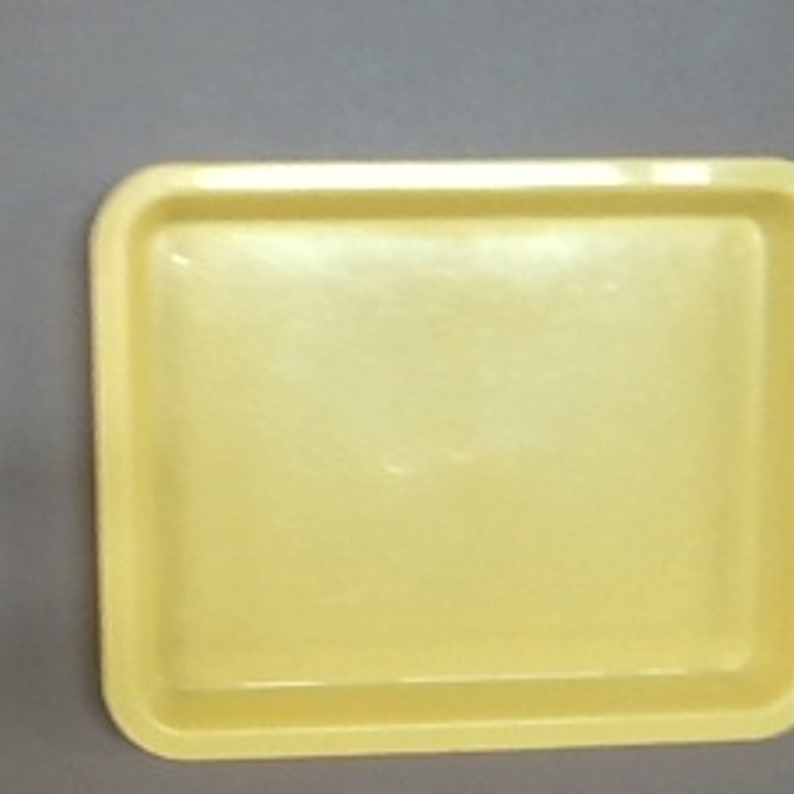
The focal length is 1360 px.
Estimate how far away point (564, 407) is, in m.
0.625
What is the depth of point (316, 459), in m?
0.623
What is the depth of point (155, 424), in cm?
61.5
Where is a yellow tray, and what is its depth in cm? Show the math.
Location: (466, 452)
Opposite edges: (467, 164), (472, 751)
Size in pixels = √((472 - 467)² + (751 - 164)²) = 587 px
Physical size ≈ 26.3 cm
Depth = focal length × physical size / size in pixels = 1360 × 26.3 / 587 = 60.9 cm
